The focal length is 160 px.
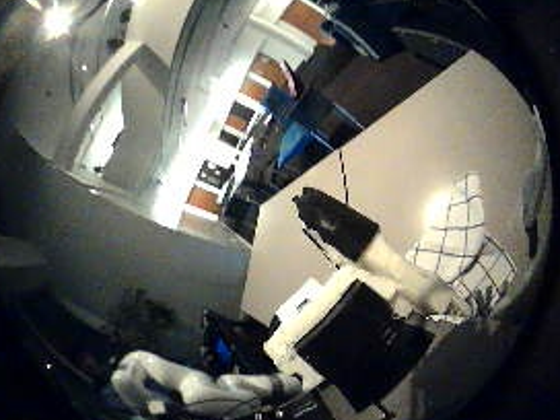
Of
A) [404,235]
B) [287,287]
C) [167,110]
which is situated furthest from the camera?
[167,110]

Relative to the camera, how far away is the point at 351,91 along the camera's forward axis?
6.886 ft

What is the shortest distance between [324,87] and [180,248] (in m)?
4.50

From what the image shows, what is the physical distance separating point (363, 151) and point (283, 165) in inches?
59.50

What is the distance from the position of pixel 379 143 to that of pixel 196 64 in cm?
475.8

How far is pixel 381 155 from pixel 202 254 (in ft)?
7.23

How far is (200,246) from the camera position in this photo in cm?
196.7

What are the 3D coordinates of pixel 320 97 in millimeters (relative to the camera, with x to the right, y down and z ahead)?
(429, -1128, 1330)

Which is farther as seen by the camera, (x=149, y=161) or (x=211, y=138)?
(x=211, y=138)

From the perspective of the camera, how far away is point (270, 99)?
8.762ft

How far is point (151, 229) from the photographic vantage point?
1.66 meters

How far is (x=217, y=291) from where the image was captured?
77.33 inches

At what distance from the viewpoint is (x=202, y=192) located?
562.0cm

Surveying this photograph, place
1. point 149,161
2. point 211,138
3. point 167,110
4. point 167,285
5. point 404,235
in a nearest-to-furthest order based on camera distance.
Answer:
point 404,235 → point 167,285 → point 167,110 → point 149,161 → point 211,138

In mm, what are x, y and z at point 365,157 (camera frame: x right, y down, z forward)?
(338, -200, 550)

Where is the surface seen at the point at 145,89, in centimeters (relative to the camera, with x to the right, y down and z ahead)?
(-309.3, -278.0, 212.5)

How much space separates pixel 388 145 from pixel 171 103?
4629mm

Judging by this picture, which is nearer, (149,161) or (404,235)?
(404,235)

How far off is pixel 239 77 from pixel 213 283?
19.945 feet

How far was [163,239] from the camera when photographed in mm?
1723

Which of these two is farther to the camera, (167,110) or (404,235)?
(167,110)

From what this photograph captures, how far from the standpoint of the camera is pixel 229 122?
5313 mm

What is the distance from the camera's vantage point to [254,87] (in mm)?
4538
